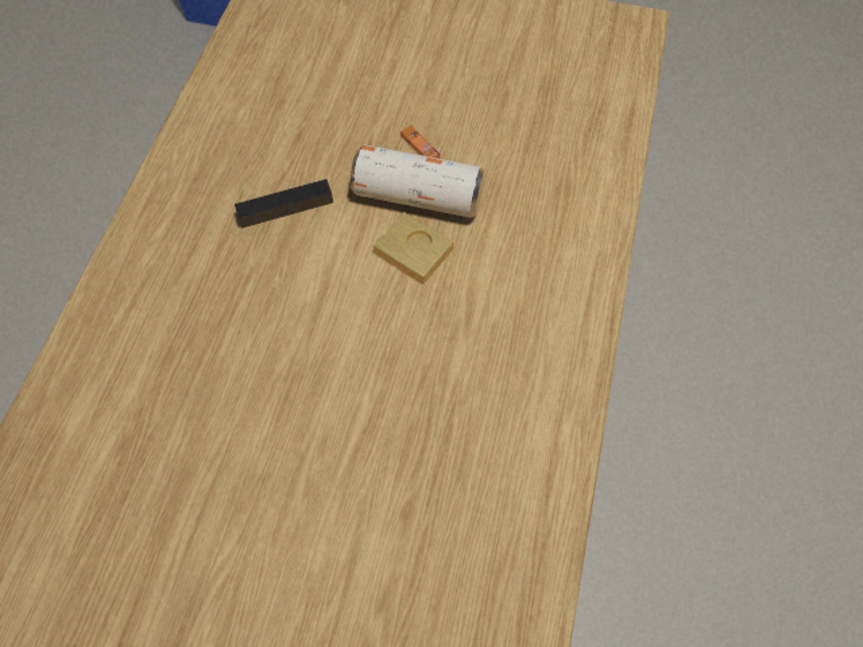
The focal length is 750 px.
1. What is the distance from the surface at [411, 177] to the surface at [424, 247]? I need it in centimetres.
Approximately 7.2 centimetres.
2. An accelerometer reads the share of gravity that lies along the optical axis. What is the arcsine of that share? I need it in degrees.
Approximately 63 deg.
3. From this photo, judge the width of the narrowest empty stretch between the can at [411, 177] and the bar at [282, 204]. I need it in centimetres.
Approximately 2.1 centimetres.
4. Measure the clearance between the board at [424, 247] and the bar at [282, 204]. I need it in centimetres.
Approximately 7.4 centimetres.
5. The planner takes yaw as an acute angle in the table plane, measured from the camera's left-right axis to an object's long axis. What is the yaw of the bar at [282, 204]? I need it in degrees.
Approximately 19 deg.
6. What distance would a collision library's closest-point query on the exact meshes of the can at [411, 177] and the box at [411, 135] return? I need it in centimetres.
Approximately 2.1 centimetres.
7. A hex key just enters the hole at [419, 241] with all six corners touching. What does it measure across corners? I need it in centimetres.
Approximately 2.6 centimetres.
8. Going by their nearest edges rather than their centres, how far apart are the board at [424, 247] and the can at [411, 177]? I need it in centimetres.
Approximately 0.8 centimetres.
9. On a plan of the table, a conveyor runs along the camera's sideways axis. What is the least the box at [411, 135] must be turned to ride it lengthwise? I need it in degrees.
Approximately 52 deg.
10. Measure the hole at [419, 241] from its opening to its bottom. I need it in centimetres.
Approximately 0.6 centimetres.
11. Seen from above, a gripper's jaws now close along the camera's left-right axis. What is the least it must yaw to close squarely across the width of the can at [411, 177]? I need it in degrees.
Approximately 76 deg.
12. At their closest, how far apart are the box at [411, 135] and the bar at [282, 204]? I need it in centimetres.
Approximately 10.6 centimetres.
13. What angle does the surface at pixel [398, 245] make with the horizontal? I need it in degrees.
Approximately 0 deg.
